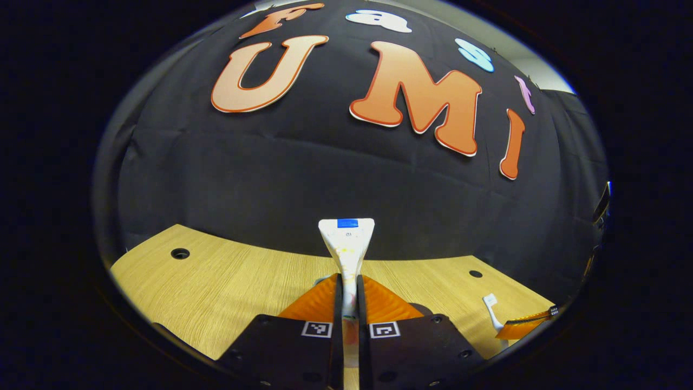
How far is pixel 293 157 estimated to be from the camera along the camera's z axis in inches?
14.69

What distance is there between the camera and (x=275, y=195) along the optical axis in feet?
1.30

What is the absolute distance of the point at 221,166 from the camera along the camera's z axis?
35.8cm

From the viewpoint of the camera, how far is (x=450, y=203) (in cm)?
44.9

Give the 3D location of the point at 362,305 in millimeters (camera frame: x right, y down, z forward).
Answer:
(10, 74, 87)

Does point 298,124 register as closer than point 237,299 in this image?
No

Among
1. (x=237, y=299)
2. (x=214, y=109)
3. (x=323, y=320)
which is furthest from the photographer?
(x=214, y=109)

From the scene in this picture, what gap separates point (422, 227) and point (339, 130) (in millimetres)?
379

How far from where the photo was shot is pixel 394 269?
1.469ft

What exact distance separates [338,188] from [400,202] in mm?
168

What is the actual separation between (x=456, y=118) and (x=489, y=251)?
68.1 cm

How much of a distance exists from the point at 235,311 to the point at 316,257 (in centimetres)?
29.5

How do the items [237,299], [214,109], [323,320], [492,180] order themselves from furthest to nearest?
[492,180]
[214,109]
[237,299]
[323,320]

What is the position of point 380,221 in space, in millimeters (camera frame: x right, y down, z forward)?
(92, 69, 447)

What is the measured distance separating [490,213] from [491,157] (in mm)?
243

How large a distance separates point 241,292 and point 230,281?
0.141 ft

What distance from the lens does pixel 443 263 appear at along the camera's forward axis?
0.50m

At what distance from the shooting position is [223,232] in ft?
1.36

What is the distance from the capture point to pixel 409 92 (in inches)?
12.96

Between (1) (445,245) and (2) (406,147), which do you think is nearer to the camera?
(2) (406,147)

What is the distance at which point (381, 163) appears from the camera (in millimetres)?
396

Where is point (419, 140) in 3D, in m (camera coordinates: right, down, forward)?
(0.184, -0.165, 0.383)
